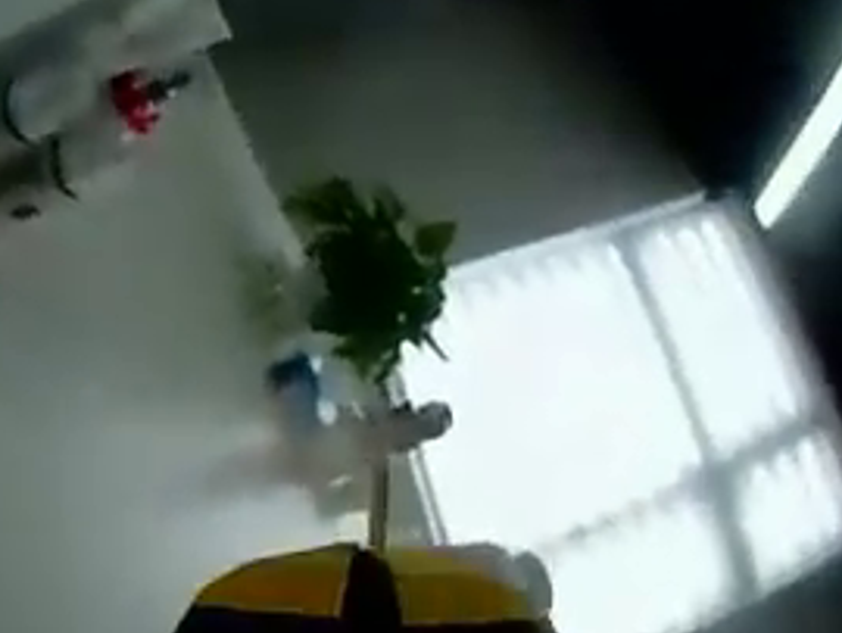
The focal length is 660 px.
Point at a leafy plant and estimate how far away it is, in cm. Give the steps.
Location: (385, 263)
Opposite edges: (366, 194), (399, 366)
Size in pixels = sqrt((399 - 366)^2 + (366 - 194)^2) = 175 px
Physical size: about 32.1 cm
Distance = focal length * physical size / size in pixels = 660 * 32.1 / 175 = 121.1 cm
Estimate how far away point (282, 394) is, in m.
1.09
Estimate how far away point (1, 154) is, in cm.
27.8
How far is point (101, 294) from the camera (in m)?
0.51
